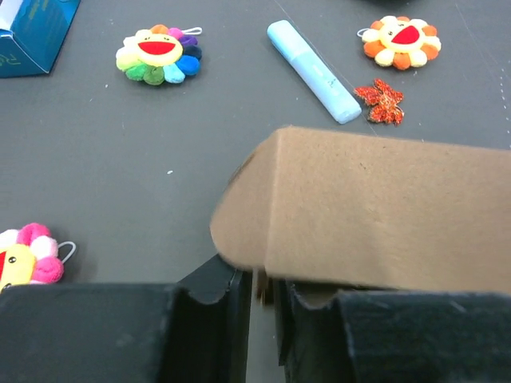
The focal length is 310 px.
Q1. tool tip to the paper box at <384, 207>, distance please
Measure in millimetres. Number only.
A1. 73

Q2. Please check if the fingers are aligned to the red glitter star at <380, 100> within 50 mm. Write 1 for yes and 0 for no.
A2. 0

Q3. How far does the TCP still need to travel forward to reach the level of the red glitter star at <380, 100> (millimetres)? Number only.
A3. 142

